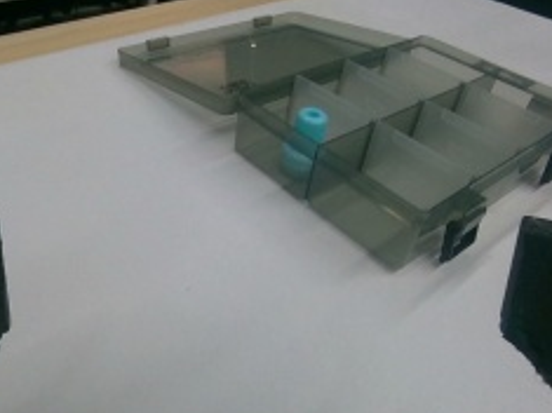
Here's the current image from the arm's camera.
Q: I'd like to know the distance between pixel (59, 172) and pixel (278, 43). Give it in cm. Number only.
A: 24.2
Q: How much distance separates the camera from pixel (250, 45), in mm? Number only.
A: 440
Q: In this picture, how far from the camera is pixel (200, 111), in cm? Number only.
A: 35.5
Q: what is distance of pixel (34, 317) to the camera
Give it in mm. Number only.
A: 208
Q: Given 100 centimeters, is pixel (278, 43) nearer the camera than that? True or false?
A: true
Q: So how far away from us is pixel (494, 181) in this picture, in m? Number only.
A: 0.282
